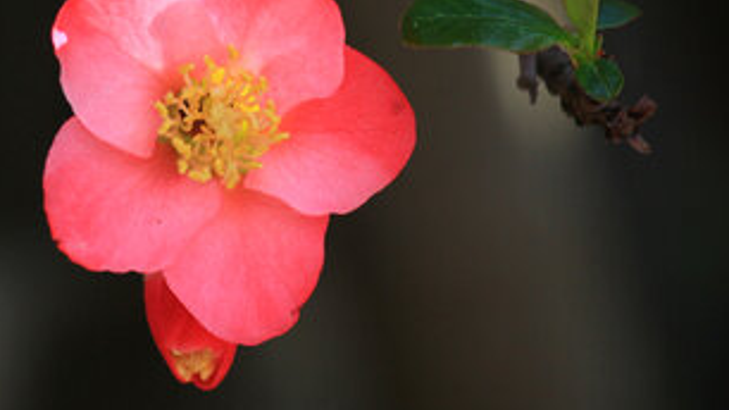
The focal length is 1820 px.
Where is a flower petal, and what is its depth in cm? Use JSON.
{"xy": [120, 203], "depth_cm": 19.3}
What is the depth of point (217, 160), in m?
0.20
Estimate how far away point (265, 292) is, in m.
0.19
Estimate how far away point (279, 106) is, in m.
0.20
